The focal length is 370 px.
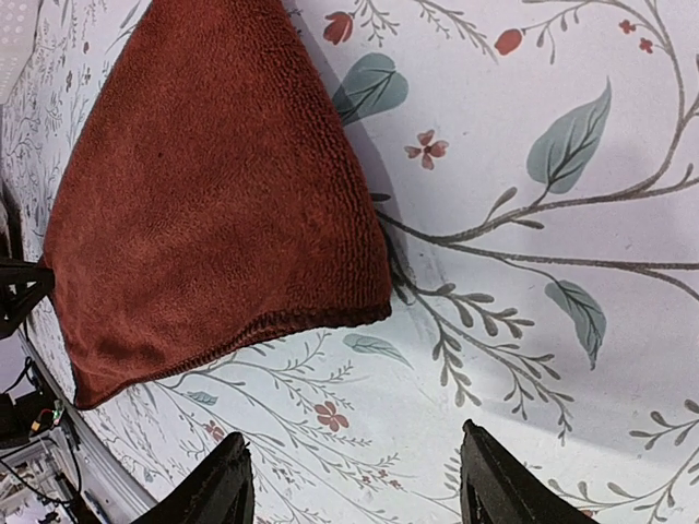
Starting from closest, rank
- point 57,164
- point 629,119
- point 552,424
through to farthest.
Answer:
point 629,119 < point 552,424 < point 57,164

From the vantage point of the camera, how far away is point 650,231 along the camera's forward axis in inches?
2.83

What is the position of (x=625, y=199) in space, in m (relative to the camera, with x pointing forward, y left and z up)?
(0.074, -0.068, 0.015)

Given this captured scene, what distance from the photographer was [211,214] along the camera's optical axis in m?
0.129

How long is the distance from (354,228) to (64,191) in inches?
9.40

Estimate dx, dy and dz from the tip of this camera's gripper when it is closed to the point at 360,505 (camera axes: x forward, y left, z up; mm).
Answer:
(45, -3, -56)

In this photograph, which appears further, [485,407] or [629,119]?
[485,407]

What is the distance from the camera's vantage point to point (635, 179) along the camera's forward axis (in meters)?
0.072

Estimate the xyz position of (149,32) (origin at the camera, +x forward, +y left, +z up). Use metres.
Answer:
(0.134, 0.094, 0.106)

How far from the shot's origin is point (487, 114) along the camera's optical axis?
3.43 inches

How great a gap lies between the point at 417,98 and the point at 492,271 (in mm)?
51

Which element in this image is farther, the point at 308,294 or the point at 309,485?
the point at 309,485

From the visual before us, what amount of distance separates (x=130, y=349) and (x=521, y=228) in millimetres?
208

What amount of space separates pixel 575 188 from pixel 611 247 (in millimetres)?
18

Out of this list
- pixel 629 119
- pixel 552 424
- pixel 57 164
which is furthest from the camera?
pixel 57 164

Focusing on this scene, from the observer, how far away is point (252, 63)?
0.107 meters

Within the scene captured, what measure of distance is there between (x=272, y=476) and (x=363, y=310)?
12.5cm

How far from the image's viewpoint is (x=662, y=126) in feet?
0.213

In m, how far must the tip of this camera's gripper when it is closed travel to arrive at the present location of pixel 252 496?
0.034

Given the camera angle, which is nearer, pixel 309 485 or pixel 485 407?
pixel 485 407

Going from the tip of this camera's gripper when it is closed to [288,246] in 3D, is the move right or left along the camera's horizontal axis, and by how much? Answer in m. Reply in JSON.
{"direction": "left", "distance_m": 0.020}

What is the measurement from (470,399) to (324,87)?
4.19 inches

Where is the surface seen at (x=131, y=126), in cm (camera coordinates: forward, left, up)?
(15.0, 10.6, 6.4)

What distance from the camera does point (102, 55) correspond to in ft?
0.579

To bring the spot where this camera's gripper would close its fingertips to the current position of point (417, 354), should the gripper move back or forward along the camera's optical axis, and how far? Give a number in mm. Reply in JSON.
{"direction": "forward", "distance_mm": 18}

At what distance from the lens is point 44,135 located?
0.254 m

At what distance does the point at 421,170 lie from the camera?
0.326 feet
